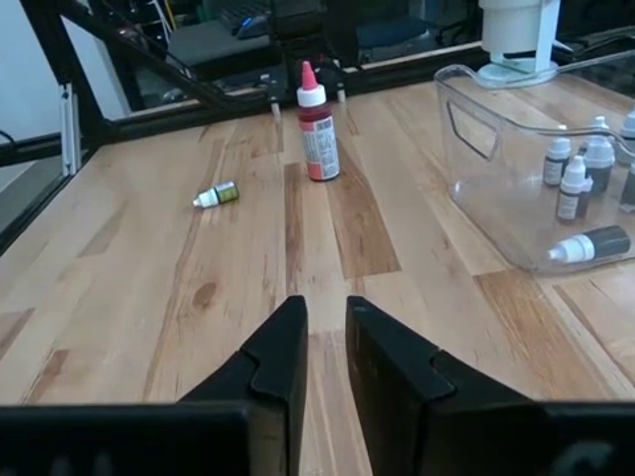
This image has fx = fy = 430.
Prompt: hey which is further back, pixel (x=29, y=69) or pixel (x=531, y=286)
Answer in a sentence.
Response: Pixel (x=29, y=69) sits farther back.

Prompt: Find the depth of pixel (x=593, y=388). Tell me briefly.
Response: 22.8 centimetres or so.

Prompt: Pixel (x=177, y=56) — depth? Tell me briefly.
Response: 100.8 centimetres.

